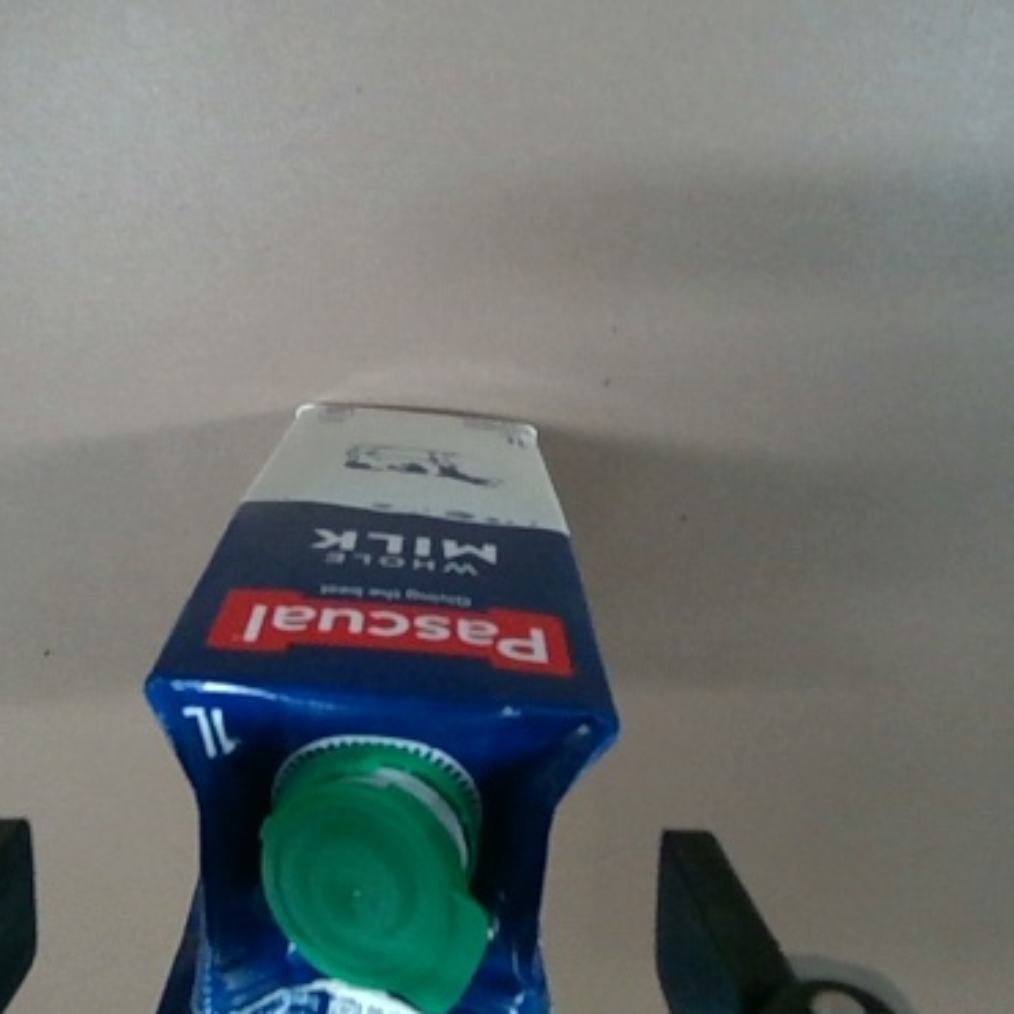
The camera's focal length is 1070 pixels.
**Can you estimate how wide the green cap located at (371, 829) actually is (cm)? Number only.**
2.8

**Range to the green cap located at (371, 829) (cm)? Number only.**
14.0

